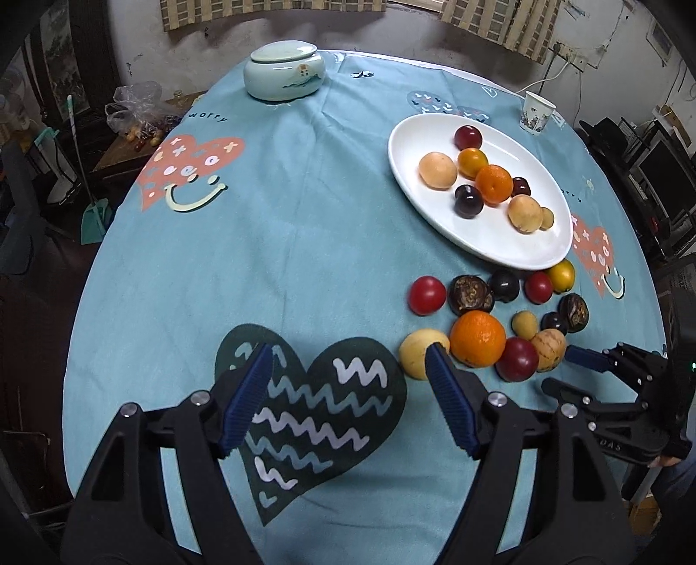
(1) Give the depth of the paper cup at (535, 112) relative to the camera. Use a full sentence.
Solution: The range from the camera to the paper cup at (535, 112) is 0.358 m.
(2) Can you tell me which is farther away, the surface at (209, 68) or the pale lidded ceramic jar at (283, 70)? Use a full sentence.
Solution: Of the surface at (209, 68) and the pale lidded ceramic jar at (283, 70), the one with the larger depth is the surface at (209, 68).
(3) Depth reading at the surface at (349, 420)? Use a full sentence.
Solution: As far as I can tell, the surface at (349, 420) is 0.172 m from the camera.
